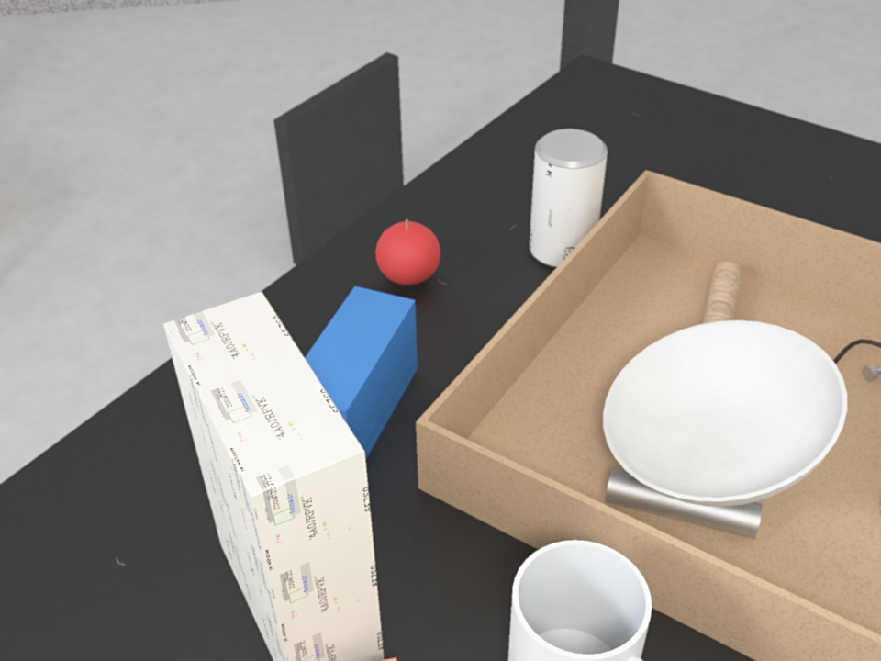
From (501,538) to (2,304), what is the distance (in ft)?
6.537

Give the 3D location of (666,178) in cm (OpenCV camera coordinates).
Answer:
(21.9, -14.7, 95.8)

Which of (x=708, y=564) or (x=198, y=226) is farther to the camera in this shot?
(x=198, y=226)

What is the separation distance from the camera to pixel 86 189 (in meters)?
2.751

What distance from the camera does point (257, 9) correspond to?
11.926 feet

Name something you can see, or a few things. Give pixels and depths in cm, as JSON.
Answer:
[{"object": "bowl", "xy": [725, 412], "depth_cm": 76.5}, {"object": "block", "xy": [367, 360], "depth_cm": 76.5}]

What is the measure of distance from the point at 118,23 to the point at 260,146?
1.061 metres

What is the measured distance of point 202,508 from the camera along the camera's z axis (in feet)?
2.487

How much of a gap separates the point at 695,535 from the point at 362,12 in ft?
10.485

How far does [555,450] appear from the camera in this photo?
2.604ft

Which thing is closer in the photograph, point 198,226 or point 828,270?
point 828,270

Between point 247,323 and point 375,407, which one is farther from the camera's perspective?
point 375,407

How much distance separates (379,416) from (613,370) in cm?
21.2

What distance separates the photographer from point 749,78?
3194mm

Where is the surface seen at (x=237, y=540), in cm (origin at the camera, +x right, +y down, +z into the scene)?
(-12.7, 13.1, 61.7)

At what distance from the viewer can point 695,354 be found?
30.94 inches

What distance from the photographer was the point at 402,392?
84.5 centimetres

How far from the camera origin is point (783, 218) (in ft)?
2.983
